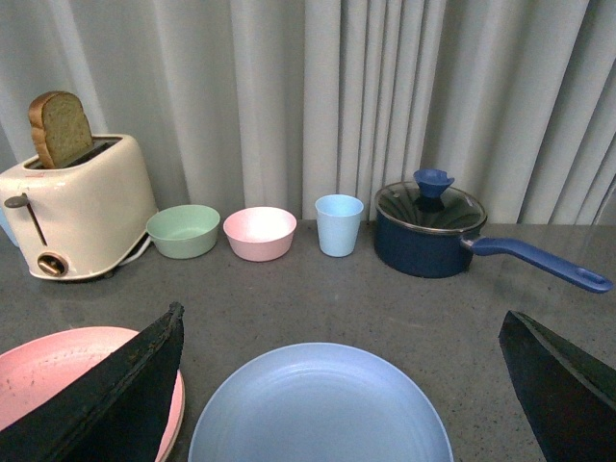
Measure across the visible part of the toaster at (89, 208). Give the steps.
Physical size ≈ 21.2 cm
Opposite edges: (14, 234), (151, 187)
Apparent size = √((151 - 14)² + (234 - 187)²) = 145 px
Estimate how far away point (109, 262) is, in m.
0.550
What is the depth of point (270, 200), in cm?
69.5
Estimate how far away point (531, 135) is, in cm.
62.0
